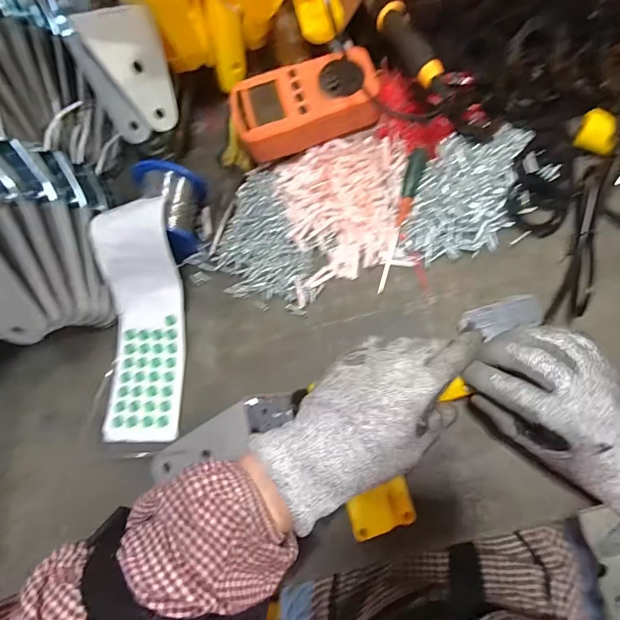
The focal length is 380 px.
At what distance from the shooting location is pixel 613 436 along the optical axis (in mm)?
212

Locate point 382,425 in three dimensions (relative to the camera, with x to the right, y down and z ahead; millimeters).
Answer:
(46, 71, 229)

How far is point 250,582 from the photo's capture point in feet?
0.706

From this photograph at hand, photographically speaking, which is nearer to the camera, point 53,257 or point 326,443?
point 326,443

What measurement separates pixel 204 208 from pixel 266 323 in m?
0.137

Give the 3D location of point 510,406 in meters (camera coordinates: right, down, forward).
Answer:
(0.136, 0.065, 0.240)

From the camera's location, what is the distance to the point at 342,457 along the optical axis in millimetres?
224

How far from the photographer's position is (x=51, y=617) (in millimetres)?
205

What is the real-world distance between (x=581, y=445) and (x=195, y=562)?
0.230m

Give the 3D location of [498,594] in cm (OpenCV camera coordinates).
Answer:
(19.5, 29.2, 36.1)

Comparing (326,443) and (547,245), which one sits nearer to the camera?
(326,443)

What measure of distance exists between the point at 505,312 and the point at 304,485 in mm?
226

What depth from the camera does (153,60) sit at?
14.60 inches

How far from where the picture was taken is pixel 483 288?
333 mm

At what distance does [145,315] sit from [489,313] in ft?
1.024

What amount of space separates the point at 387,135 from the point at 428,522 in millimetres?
341

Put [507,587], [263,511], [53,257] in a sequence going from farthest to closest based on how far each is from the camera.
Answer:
[507,587] → [53,257] → [263,511]

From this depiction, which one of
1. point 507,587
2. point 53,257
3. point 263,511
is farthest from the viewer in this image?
point 507,587

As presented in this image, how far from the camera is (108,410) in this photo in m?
0.364

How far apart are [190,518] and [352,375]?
0.397ft

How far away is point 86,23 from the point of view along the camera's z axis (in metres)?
0.340

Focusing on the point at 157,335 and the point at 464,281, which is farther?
the point at 157,335

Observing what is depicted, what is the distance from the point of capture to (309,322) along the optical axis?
0.361 m
